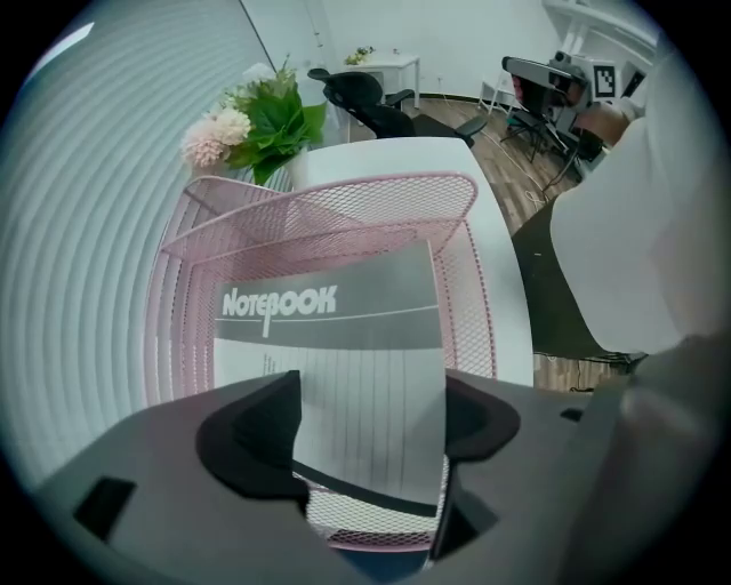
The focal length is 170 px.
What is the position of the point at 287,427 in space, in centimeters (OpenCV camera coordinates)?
(-3.5, 6.1, 6.1)

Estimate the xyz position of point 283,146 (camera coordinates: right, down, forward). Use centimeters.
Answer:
(-10.3, -18.5, 16.9)

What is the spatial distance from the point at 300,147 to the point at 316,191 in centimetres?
20.9

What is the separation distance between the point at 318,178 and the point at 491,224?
0.505 m

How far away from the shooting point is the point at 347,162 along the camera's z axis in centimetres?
46.5

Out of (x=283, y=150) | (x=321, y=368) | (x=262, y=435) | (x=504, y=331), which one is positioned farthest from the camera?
(x=504, y=331)

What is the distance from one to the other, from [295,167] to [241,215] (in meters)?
0.211

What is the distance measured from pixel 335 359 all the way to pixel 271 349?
0.041 meters

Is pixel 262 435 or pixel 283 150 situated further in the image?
pixel 283 150

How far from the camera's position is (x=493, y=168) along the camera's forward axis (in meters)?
1.282

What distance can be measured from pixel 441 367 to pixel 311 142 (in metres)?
0.325

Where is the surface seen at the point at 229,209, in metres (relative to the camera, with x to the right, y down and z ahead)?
(-0.195, -0.118, 0.196)

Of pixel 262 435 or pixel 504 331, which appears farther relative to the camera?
pixel 504 331

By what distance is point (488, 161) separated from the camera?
1310 millimetres

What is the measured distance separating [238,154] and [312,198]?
0.581 ft

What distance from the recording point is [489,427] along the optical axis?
0.041 m

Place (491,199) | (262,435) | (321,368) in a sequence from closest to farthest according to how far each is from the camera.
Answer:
1. (262,435)
2. (321,368)
3. (491,199)

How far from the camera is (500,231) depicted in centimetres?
35.2

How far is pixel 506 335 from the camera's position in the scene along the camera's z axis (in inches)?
11.82

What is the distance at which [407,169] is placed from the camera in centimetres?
42.7

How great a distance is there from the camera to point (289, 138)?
0.173 m

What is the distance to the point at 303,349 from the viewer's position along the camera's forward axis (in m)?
0.091

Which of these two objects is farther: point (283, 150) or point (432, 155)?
point (432, 155)
